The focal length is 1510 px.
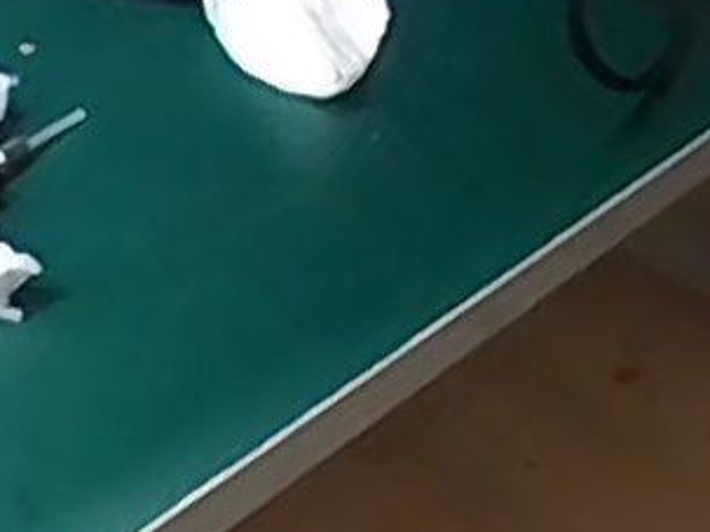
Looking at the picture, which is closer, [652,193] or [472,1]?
[652,193]

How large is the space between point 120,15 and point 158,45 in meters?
0.022

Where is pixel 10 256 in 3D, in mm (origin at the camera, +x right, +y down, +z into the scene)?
(-93, -2, 403)

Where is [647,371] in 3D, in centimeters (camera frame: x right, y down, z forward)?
(25.0, 9.0, 132.9)

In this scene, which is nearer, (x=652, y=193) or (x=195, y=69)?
(x=652, y=193)

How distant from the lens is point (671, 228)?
133.0cm

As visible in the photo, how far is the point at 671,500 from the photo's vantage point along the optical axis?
1.262m

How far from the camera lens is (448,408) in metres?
1.285

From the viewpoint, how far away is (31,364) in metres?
0.395

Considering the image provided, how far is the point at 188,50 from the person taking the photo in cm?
52.8

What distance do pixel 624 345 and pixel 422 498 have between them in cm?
22.9

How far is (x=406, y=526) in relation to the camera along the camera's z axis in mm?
1228

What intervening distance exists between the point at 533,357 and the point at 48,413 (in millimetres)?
970

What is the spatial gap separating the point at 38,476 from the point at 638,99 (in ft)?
0.794

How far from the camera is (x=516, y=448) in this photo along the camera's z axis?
1.292m

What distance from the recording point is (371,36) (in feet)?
1.724

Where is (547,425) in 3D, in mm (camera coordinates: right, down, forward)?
(162, 135, 1305)

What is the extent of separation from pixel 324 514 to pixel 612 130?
764mm

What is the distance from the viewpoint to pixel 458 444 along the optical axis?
127.5 centimetres

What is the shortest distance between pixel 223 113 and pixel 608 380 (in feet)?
2.829
